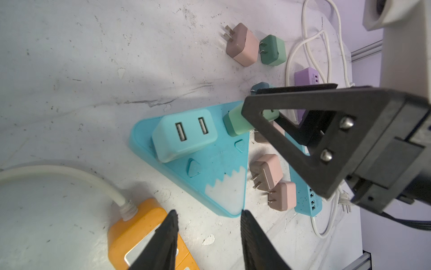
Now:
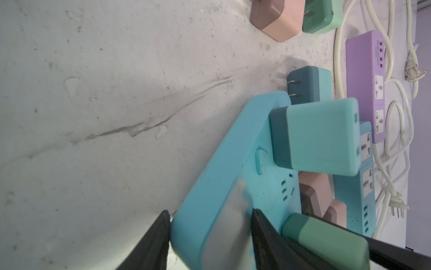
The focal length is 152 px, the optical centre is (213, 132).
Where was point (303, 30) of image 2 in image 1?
[262, 62]
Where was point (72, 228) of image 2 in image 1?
[110, 154]
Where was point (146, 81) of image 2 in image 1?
[161, 76]
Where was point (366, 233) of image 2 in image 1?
[312, 210]
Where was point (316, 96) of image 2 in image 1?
hidden
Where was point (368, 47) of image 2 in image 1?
[307, 77]
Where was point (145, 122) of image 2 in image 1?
[158, 100]
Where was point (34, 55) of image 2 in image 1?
[105, 54]
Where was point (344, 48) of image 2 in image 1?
[293, 78]
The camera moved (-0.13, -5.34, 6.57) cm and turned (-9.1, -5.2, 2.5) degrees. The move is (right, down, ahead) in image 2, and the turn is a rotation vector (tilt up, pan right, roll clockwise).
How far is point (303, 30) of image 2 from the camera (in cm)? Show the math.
Match in image 1: (262, 62)
Lens distortion: small, but non-square pixels can throw off triangulation
Estimated depth ≈ 19.0 cm
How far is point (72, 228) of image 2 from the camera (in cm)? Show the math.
Match in image 1: (110, 154)
Lens distortion: small, but non-square pixels can throw off triangulation
Estimated depth ≈ 9.0 cm
